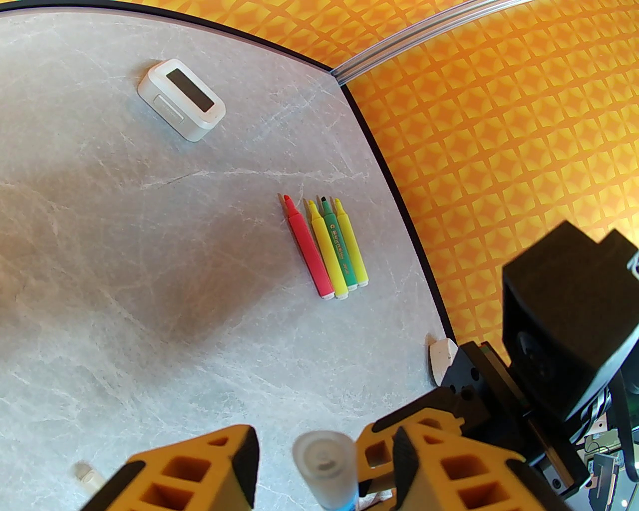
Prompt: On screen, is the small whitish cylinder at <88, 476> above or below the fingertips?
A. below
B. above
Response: A. below

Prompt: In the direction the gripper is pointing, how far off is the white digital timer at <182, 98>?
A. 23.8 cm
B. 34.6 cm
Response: A. 23.8 cm

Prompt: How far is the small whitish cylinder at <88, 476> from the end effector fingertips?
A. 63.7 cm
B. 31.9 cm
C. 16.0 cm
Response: C. 16.0 cm

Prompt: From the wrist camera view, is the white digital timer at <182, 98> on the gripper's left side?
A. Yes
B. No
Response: A. Yes

